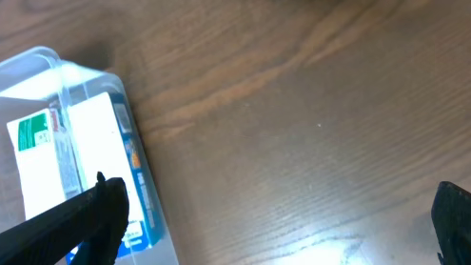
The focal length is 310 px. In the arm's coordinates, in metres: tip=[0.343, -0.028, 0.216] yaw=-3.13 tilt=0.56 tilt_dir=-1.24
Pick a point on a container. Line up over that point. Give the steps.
Container: pixel (36, 82)
Spot straight below the gripper: (324, 148)
Error right in the image: about -0.295 m
Error up in the image: about 0.067 m
Image right, in the arm's axes = (cos(yaw), sin(yaw)) = (cos(-3.13), sin(-3.13)) = (-1.000, -0.012)
Image up, in the arm's axes = (-sin(yaw), cos(yaw)) = (0.012, -1.000)
Move = error right * image right + error up * image up = -0.295 * (-1.000, -0.012) + 0.067 * (0.012, -1.000) = (0.296, -0.063) m
Target = tip + move = (0.343, -0.028) + (0.296, -0.063) = (0.639, -0.091) m
Length of the move = sqrt(0.296^2 + (-0.063)^2) = 0.303 m
Lined up before the move (within 0.02 m)? 0.303 >= 0.02, so no
